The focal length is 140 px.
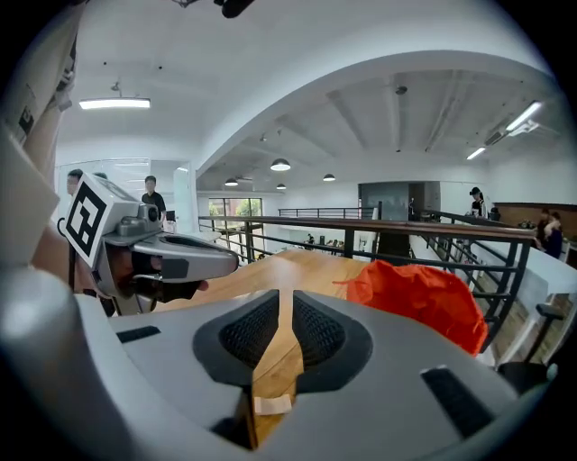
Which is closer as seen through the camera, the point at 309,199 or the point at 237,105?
the point at 237,105

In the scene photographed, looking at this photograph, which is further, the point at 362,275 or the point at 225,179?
the point at 225,179

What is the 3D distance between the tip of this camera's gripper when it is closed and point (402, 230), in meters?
0.903

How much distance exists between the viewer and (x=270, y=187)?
731.7 cm

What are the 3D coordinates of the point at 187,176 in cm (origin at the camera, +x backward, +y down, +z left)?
(-281.7, -119.8, 238.2)

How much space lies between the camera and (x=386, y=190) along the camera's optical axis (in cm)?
547.1

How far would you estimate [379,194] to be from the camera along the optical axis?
18.665 ft

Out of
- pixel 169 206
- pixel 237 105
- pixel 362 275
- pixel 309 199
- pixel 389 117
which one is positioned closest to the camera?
pixel 362 275

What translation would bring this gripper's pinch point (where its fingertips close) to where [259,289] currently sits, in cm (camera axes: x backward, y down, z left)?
(-44.6, 22.4, 10.6)

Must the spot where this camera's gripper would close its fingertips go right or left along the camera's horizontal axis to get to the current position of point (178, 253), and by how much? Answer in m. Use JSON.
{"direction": "left", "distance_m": 0.095}

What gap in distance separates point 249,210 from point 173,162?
591.5 cm

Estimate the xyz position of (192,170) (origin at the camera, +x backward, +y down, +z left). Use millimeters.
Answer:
(-2818, -1349, 2265)

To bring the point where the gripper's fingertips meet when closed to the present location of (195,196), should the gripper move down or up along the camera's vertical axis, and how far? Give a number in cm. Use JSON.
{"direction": "up", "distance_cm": 77.1}

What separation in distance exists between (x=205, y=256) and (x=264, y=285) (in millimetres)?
517

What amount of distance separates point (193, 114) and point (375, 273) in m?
4.196

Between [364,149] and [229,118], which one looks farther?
[364,149]

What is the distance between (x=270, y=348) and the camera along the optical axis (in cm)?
27.8

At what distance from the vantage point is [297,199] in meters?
8.021

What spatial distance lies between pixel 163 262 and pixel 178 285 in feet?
0.198

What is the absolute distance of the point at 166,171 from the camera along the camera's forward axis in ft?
9.258

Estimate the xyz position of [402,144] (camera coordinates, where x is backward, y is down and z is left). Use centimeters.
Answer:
(-403.0, -332.4, -478.3)

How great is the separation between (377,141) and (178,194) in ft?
22.906

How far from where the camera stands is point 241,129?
5.030 ft

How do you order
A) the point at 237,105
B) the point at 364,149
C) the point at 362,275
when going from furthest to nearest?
the point at 364,149 > the point at 237,105 > the point at 362,275

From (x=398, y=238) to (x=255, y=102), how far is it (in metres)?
6.278

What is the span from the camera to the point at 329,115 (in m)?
3.073

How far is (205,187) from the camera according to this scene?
18.366 ft
